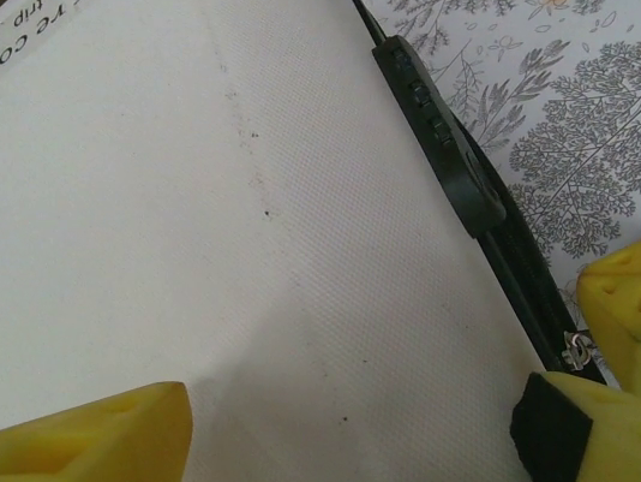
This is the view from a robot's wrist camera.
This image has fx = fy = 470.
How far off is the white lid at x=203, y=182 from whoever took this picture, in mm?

127 millimeters.

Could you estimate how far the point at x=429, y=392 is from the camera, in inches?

Roughly 3.8 inches from the viewpoint.

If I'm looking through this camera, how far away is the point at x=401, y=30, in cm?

I'd estimate 35.4 centimeters.

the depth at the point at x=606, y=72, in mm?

Approximately 269 millimeters.

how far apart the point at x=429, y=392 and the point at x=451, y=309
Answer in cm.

Roughly 1.9 centimeters.

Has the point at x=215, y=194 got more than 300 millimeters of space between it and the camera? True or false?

False.

